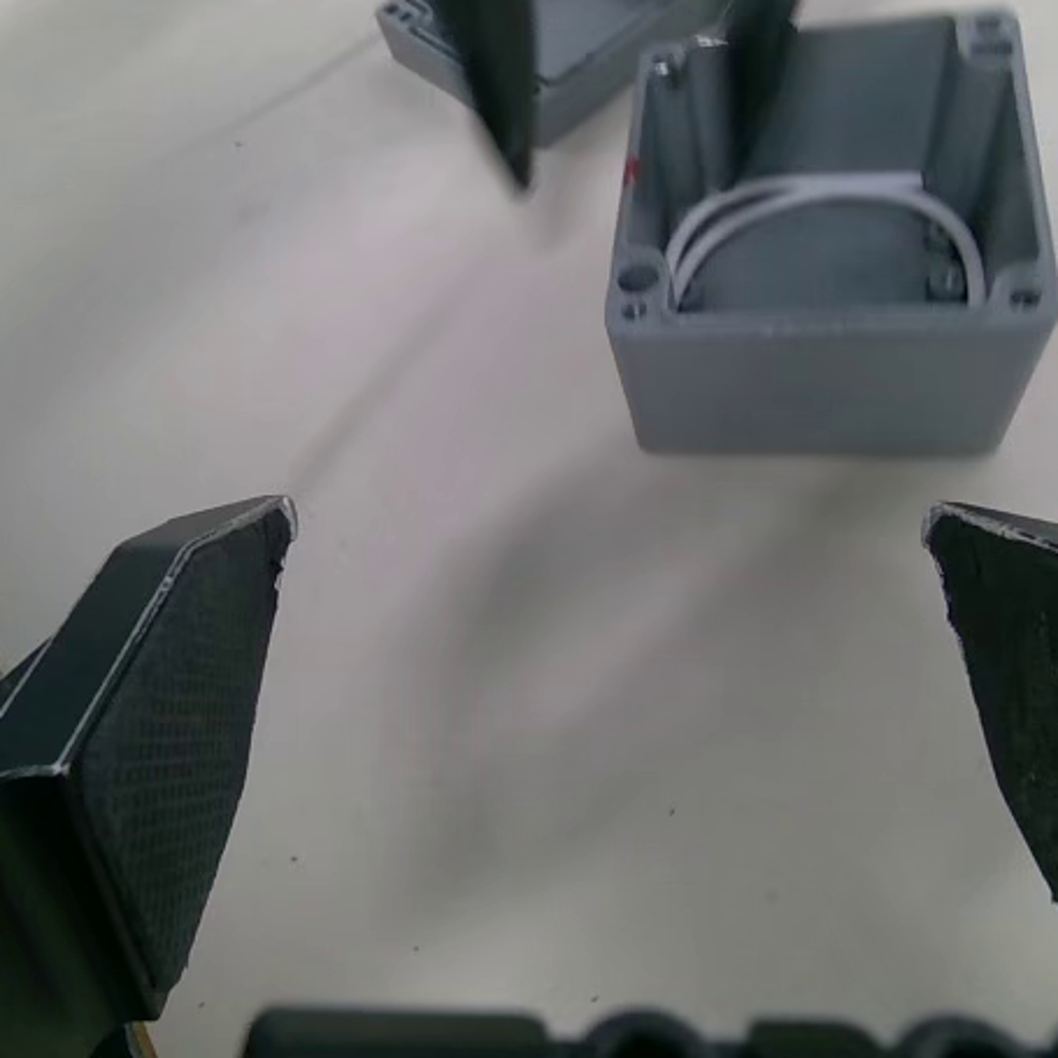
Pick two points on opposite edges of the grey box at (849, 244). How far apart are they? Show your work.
Real span ≈ 6.7 cm
Endpoints: (614, 266), (1047, 227)
Span in pixels = √((1047 − 614)² + (266 − 227)²) = 435 px
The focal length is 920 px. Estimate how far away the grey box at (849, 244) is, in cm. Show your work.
Distance = focal length × real span / span in pixels = 920 × 6.7 / 435 = 14.2 cm
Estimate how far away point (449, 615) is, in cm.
17.5
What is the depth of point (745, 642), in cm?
15.7
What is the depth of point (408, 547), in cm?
18.5
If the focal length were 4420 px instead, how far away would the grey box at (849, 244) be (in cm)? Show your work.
Distance = focal length × real span / span in pixels = 4420 × 6.7 / 435 = 68.1 cm
